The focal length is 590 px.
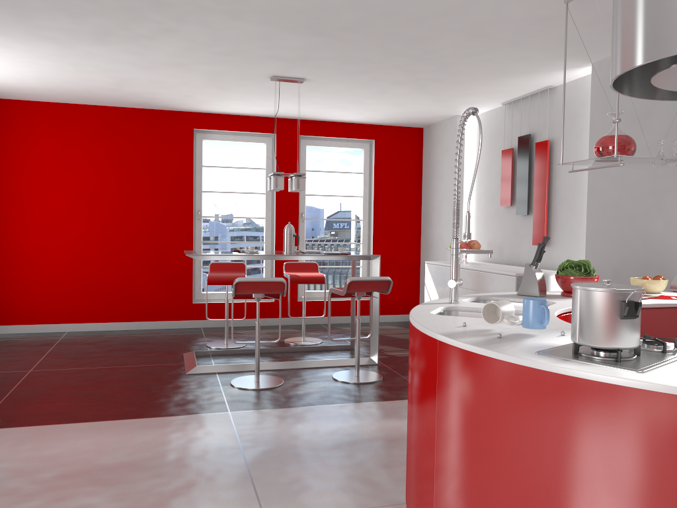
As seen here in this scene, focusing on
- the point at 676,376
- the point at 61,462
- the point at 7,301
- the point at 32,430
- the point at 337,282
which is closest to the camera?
the point at 676,376

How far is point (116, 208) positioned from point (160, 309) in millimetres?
1298

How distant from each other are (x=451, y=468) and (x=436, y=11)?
2.84 meters

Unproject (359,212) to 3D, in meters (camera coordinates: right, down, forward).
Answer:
(0.29, -0.55, 7.79)

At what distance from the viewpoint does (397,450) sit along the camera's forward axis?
3.27m

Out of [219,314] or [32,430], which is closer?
[32,430]

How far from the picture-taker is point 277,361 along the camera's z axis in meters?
5.41

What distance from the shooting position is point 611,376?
1.45m

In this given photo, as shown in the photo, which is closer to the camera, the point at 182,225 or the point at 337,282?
the point at 182,225

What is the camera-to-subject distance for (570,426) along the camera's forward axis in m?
1.52

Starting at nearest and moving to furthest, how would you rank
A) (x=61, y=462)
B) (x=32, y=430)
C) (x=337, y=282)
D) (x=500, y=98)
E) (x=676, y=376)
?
(x=676, y=376)
(x=61, y=462)
(x=32, y=430)
(x=500, y=98)
(x=337, y=282)

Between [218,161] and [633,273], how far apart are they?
191 inches

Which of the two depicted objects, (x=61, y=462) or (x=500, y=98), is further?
(x=500, y=98)

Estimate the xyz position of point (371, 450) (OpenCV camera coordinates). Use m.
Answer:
(0.18, 1.10, 3.28)

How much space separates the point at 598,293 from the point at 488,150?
5316 mm

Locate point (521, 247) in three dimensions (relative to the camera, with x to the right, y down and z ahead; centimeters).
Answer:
(188, -7, 602)

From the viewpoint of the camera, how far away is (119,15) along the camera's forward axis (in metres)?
3.83

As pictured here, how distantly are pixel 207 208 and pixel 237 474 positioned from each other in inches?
187

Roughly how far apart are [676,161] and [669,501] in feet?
7.71

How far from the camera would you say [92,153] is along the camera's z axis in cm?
673

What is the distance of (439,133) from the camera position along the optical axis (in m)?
7.39

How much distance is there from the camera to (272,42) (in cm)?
433

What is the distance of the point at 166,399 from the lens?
13.7ft
